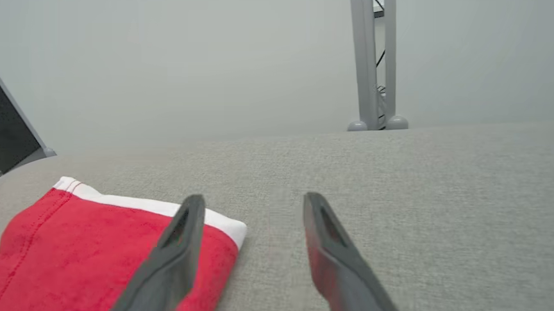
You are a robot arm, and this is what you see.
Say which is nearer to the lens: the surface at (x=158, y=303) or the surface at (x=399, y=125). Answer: The surface at (x=158, y=303).
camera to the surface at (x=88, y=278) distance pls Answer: ~17.6 cm.
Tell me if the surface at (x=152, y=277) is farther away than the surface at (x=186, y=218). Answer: No.
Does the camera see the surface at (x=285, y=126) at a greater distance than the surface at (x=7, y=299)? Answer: Yes.
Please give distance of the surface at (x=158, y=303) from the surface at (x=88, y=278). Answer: ~14.2 cm.
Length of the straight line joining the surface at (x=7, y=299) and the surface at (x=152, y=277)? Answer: ~17.5 cm.
